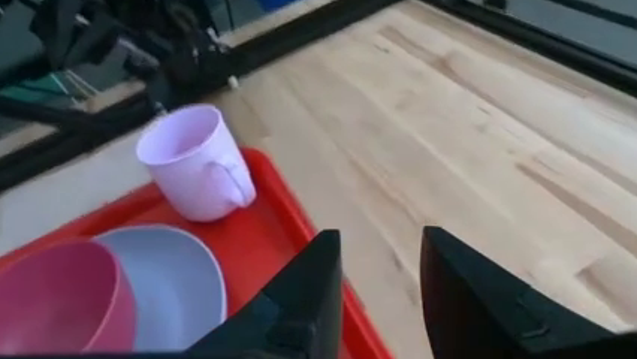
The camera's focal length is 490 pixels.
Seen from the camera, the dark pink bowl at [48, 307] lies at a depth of three hundred ninety millimetres.
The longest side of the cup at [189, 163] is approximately one hundred eighteen millimetres.
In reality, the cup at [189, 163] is seventy-eight millimetres wide.
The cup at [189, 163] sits four hundred twenty-six millimetres from the camera.
